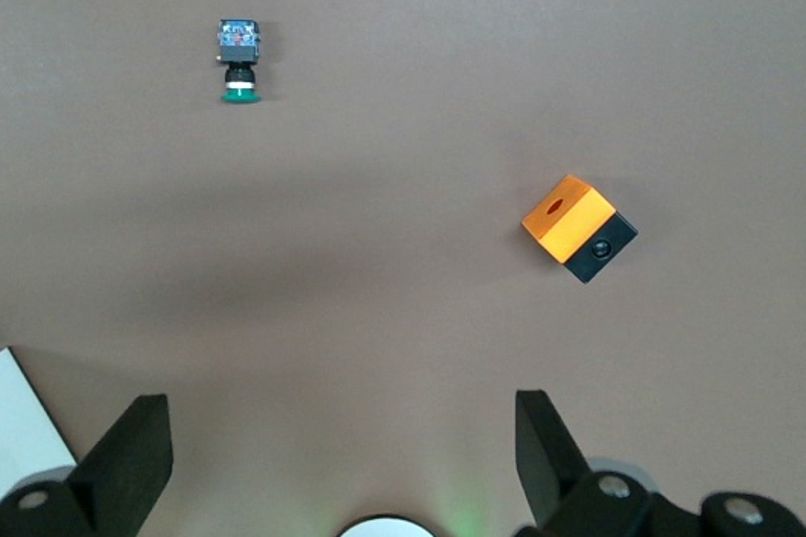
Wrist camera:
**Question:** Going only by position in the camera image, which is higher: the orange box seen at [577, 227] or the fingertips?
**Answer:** The orange box seen at [577, 227]

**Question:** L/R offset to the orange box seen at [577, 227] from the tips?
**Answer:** 197 millimetres to the right

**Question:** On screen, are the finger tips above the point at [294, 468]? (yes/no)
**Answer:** Yes

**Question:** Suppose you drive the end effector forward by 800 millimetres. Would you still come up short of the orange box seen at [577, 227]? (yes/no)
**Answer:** No

